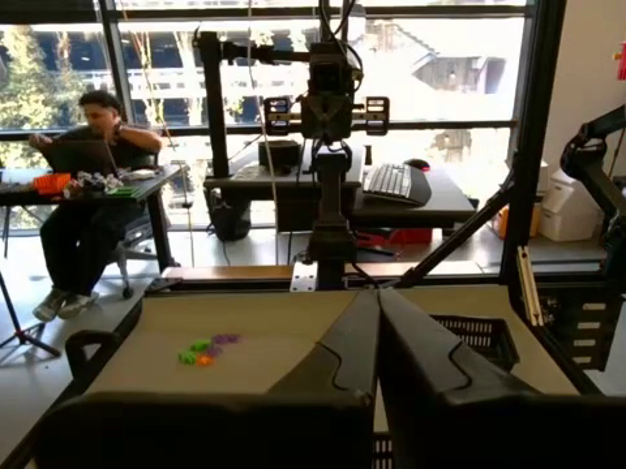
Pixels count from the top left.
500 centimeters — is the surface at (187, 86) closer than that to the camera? yes
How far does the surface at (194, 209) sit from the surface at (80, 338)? Roughly 2335 millimeters in a straight line.
